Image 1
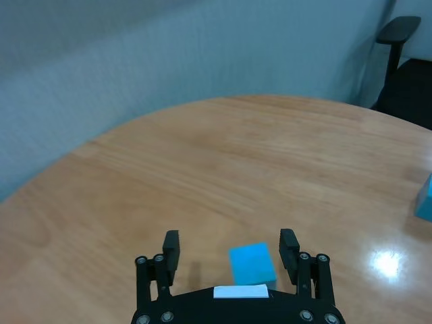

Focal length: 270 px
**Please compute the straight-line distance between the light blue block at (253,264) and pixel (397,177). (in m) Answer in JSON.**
{"answer_m": 0.183}

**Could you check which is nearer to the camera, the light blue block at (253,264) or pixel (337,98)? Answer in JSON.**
{"answer": "light blue block at (253,264)"}

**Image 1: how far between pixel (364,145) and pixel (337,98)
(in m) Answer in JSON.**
{"answer_m": 0.853}

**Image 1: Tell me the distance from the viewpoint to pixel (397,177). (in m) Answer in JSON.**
{"answer_m": 0.266}

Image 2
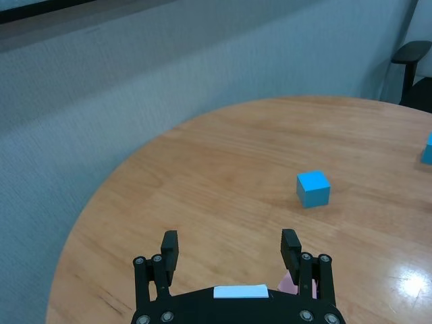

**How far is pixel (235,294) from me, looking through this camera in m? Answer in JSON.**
{"answer_m": 0.105}

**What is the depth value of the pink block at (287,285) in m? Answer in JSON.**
{"answer_m": 0.224}

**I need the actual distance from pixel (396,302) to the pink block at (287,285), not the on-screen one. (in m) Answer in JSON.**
{"answer_m": 0.097}

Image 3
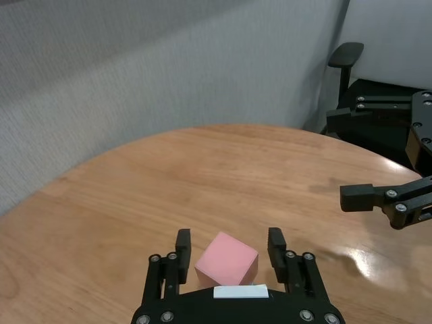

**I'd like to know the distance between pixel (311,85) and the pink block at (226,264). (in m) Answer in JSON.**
{"answer_m": 1.114}

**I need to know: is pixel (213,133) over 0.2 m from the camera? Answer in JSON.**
{"answer": true}

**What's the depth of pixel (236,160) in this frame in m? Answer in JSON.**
{"answer_m": 0.368}

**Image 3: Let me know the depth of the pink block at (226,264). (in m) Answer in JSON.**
{"answer_m": 0.164}

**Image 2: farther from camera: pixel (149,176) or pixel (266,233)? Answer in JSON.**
{"answer": "pixel (149,176)"}

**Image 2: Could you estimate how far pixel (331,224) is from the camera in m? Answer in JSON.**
{"answer_m": 0.298}

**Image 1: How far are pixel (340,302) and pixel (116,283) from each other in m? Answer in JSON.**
{"answer_m": 0.183}

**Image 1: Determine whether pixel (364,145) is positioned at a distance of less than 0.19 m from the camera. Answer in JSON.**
{"answer": false}

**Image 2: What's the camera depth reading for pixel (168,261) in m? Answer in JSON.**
{"answer_m": 0.147}

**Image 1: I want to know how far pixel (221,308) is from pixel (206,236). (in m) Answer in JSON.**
{"answer_m": 0.153}

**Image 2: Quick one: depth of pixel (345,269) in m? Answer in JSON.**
{"answer_m": 0.256}

